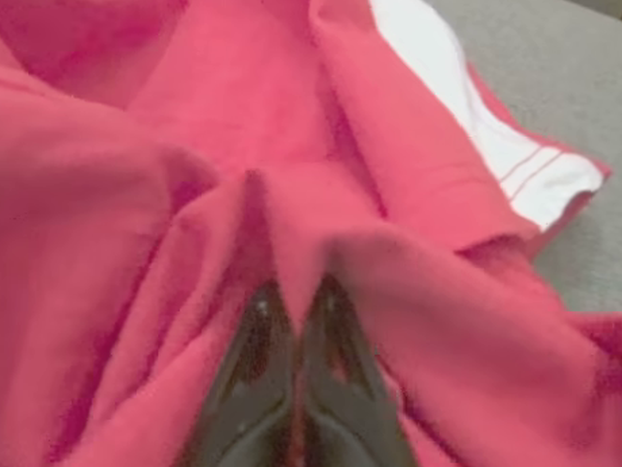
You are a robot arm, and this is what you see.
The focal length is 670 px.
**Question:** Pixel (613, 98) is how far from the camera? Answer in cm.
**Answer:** 24.2

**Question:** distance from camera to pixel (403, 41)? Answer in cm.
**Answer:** 18.1

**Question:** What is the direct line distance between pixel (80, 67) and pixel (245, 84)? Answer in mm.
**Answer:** 39

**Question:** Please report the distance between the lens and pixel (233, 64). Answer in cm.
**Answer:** 16.8

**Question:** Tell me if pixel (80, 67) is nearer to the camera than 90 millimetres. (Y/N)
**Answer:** N.

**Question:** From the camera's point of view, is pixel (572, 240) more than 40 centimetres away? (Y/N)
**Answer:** N.

